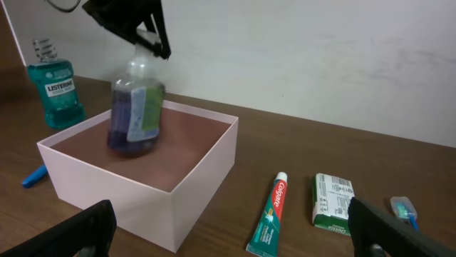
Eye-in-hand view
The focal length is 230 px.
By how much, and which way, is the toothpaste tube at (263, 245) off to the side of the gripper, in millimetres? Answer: 43 millimetres right
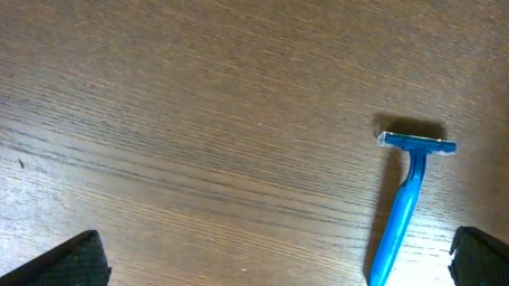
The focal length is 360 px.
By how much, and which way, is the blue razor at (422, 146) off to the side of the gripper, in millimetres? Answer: 79 millimetres right
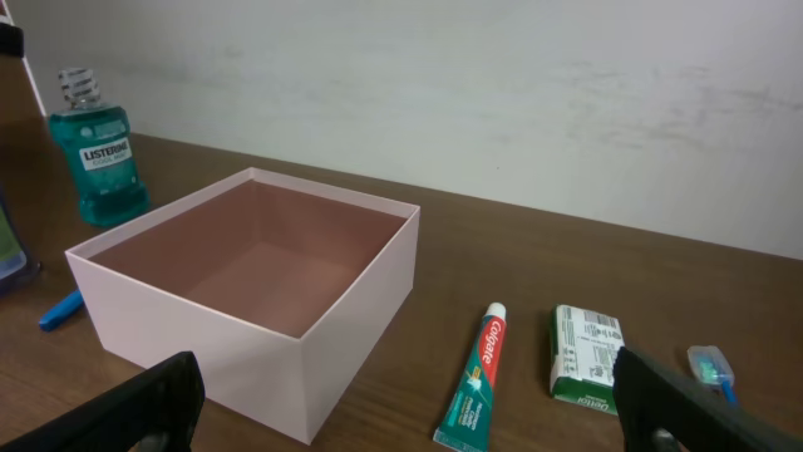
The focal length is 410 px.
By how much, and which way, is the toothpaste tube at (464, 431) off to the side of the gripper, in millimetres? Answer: 43 millimetres right
